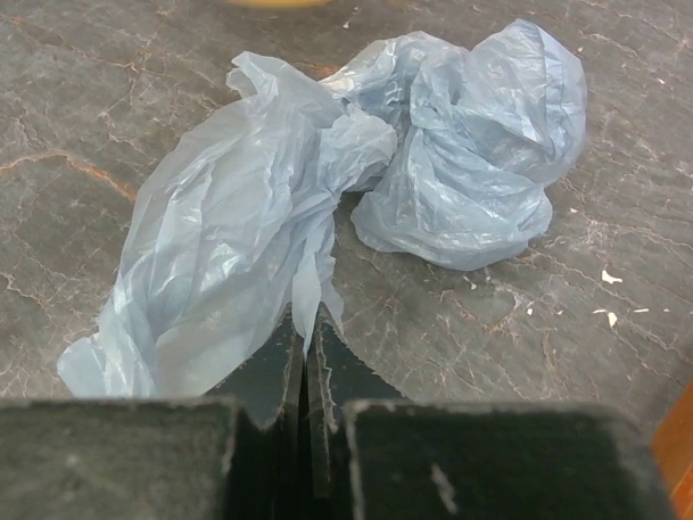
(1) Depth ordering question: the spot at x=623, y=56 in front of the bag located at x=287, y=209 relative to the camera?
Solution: No
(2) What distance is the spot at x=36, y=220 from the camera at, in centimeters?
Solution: ~28.7 cm
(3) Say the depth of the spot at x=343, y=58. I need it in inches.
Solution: ~14.5 in
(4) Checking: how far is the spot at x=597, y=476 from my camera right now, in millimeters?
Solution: ~31 mm
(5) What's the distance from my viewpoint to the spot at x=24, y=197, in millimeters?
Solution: ~296 mm
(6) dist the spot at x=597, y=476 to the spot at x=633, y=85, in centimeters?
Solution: ~40.2 cm
